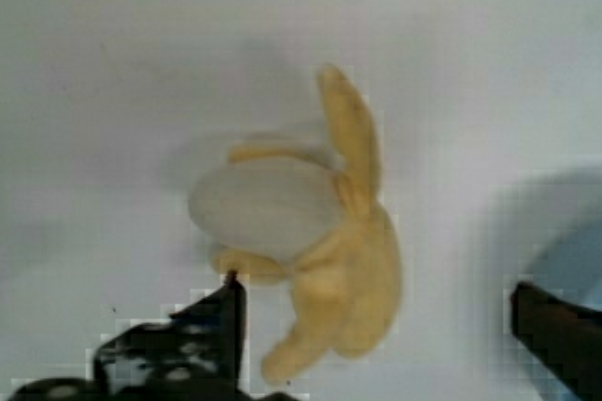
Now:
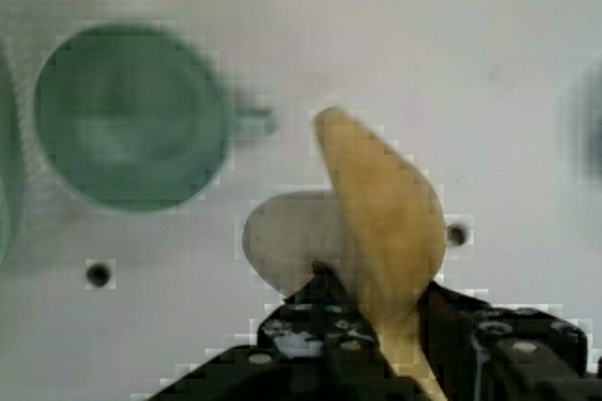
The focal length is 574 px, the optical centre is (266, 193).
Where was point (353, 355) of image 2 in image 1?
on the gripper
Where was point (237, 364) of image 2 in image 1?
on the gripper
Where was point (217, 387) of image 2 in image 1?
on the gripper
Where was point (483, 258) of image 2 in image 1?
out of view
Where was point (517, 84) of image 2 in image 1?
out of view
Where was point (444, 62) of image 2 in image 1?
out of view
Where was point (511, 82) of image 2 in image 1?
out of view
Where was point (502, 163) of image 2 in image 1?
out of view
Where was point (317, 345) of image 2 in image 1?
on the gripper
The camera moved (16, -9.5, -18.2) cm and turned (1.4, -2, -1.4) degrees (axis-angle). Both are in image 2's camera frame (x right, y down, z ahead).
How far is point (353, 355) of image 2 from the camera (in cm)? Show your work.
Match in image 1: it moves with the camera, so can't triangulate
Depth ~ 10.9 cm
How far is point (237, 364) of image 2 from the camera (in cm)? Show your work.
Match in image 1: it moves with the camera, so can't triangulate
Depth ~ 10.5 cm
